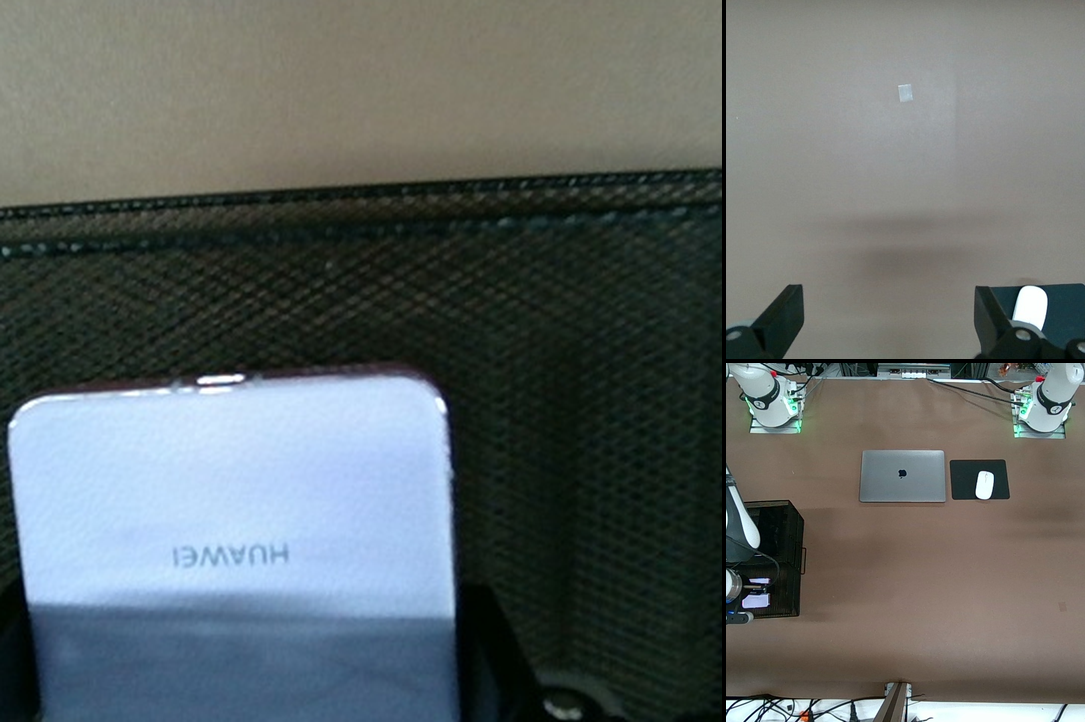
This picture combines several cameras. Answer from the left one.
Q: Depth estimate for the phone at pixel x=228, y=506, please. I need it in cm. No need to be exact.
A: The camera is 13cm from the phone at pixel x=228, y=506.
Q: Is it the case that pixel x=583, y=661 lies farther from the camera than pixel x=601, y=191?
A: yes
Q: From this vantage point, how far off is pixel x=493, y=129? I need it in cm. No need to be exact.
A: I'd say 20cm.
Q: Using depth, how far is the phone at pixel x=228, y=506 from pixel x=601, y=191? I need it in cm. No need to be exact.
A: The distance is about 13cm.
